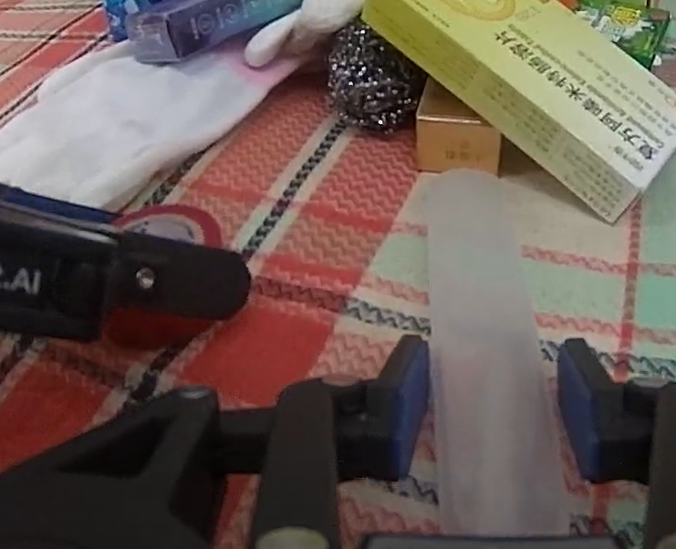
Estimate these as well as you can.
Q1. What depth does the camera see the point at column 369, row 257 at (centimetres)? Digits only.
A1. 21.4

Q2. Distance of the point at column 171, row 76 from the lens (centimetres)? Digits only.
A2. 28.2

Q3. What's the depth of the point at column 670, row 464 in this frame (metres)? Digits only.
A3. 0.070

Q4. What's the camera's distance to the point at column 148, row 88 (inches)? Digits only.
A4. 11.1

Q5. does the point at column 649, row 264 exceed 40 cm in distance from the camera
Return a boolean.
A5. False

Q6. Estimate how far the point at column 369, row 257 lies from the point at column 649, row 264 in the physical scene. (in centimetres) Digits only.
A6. 8.8

